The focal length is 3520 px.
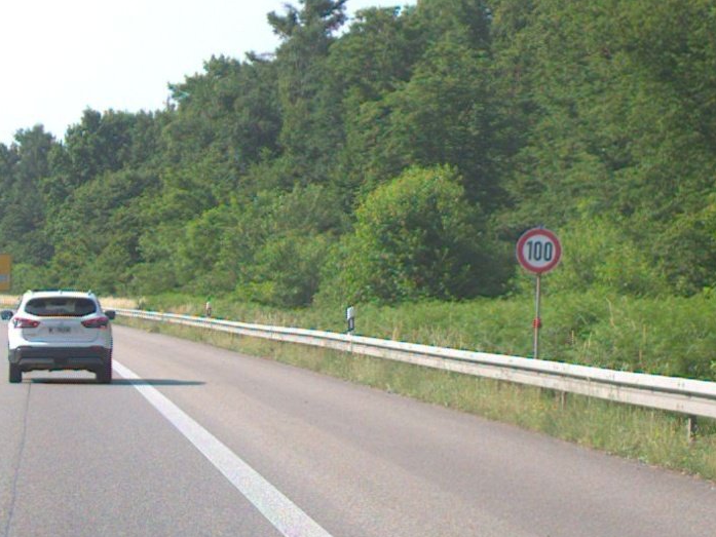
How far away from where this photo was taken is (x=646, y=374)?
120 feet

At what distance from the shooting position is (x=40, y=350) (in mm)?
58629

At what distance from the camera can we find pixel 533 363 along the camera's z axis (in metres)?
46.2

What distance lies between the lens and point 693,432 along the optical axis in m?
33.5

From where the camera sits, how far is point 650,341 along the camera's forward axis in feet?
137
